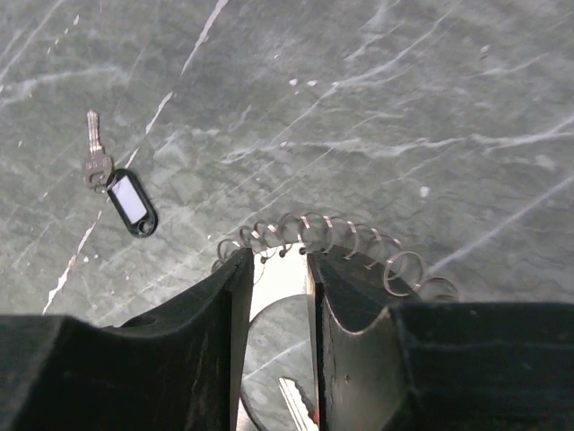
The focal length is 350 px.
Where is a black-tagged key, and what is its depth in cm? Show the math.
Location: (134, 206)
Endpoints: (114, 170), (149, 234)
Size in the image = sqrt((149 - 114)^2 + (234 - 170)^2) = 73 px
True size ≈ 4.8 cm
Depth = focal length * true size / size in the image = 350 * 4.8 / 73 = 23.0 cm
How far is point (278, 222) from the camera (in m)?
0.20
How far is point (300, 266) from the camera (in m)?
0.19
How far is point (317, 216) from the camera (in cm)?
18.9
